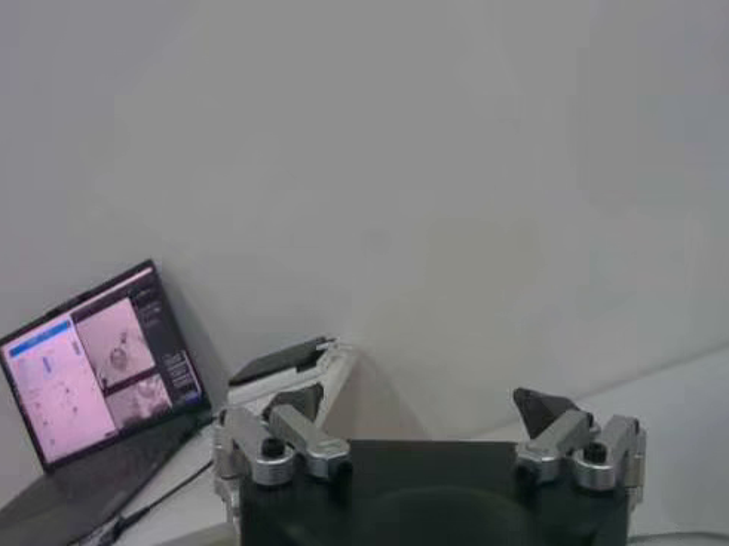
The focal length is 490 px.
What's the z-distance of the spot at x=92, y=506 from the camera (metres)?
0.606 metres
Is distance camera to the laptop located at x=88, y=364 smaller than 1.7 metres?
yes
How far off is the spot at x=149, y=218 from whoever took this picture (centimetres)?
78.4 centimetres
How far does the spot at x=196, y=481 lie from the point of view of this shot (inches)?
21.2 inches
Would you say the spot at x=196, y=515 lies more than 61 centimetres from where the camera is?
no
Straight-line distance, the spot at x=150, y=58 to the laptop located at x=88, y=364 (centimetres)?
50.1 centimetres
